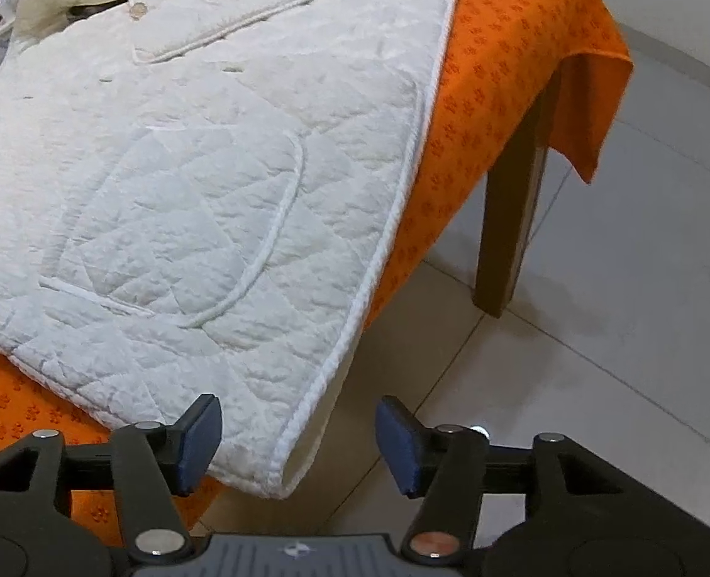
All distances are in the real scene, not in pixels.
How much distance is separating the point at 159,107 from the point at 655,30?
5.998 feet

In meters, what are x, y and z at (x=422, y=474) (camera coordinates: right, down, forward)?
(0.015, 0.038, 0.090)

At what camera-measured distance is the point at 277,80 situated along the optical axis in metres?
0.32

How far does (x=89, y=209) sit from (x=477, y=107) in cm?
28.6

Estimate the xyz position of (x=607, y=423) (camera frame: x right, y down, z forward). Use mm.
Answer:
(552, 283, 875)

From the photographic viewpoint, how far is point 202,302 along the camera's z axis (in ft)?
0.74

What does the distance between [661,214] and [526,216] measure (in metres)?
0.66

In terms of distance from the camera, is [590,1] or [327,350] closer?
[327,350]

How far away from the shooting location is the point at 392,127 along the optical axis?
26.9cm

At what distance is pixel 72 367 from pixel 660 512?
0.825ft

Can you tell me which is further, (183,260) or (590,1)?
(590,1)

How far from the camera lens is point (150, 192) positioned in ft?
0.90

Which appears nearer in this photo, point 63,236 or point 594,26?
point 63,236

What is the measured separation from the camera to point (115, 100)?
0.35 metres

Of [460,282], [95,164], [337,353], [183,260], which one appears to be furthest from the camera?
[460,282]

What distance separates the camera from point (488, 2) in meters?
0.36

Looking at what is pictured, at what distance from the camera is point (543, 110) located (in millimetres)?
558

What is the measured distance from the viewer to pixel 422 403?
3.186ft

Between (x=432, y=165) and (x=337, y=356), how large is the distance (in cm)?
15.3

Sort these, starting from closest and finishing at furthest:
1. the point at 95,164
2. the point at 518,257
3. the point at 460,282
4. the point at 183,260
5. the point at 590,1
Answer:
the point at 183,260 < the point at 95,164 < the point at 590,1 < the point at 518,257 < the point at 460,282

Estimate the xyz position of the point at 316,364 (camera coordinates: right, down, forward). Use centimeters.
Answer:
(-1.7, 3.4, 20.6)

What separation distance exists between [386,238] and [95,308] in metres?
0.16

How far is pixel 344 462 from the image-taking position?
927 millimetres
